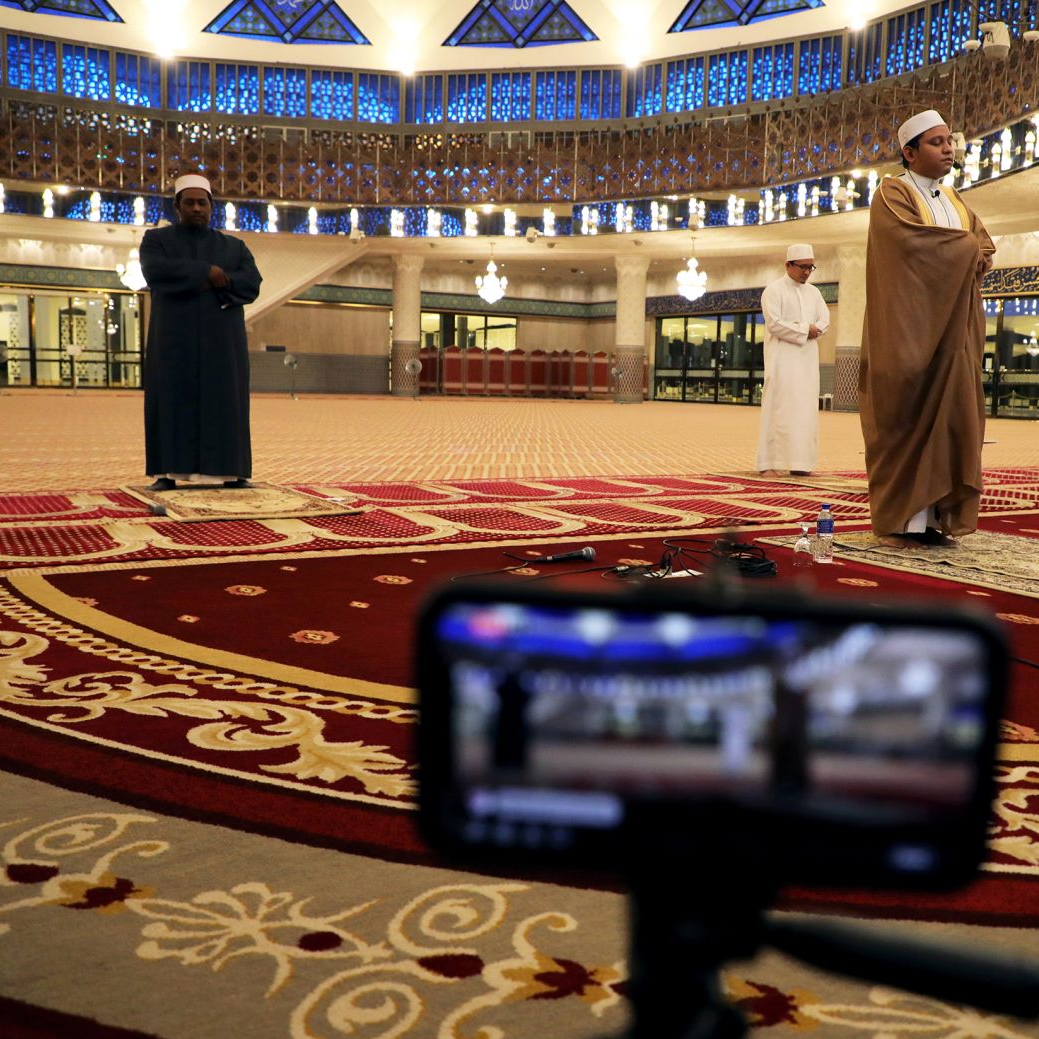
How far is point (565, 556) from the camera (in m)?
3.193
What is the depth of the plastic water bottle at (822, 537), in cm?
360.4
